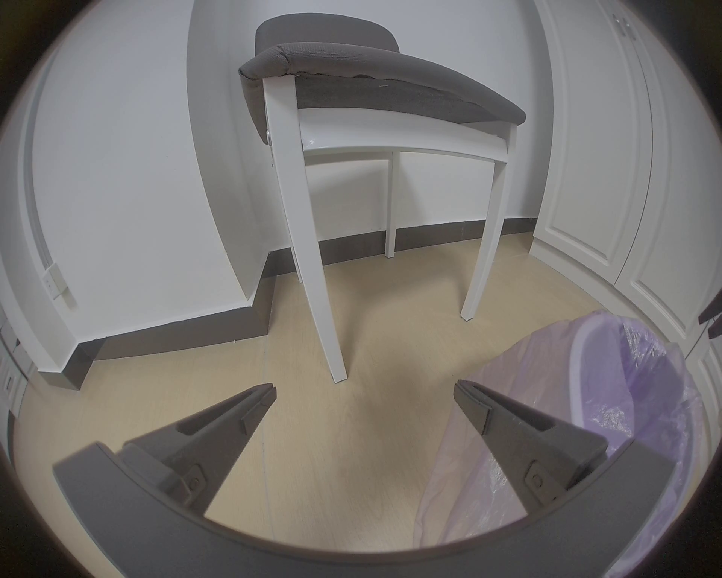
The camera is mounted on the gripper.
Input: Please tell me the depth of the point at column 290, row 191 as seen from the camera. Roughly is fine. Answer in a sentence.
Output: The distance between the lens and the point at column 290, row 191 is 15 centimetres.
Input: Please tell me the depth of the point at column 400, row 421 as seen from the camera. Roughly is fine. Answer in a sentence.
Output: The distance between the lens and the point at column 400, row 421 is 28 centimetres.
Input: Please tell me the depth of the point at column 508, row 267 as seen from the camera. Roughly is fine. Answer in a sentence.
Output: The distance between the lens and the point at column 508, row 267 is 62 centimetres.
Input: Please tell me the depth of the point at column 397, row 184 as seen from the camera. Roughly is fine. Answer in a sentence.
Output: The distance between the lens and the point at column 397, row 184 is 56 centimetres.
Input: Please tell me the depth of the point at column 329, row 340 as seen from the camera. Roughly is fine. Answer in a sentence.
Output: The distance between the lens and the point at column 329, row 340 is 27 centimetres.
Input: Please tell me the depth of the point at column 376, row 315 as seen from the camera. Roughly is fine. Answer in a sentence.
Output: The distance between the lens and the point at column 376, row 315 is 48 centimetres.
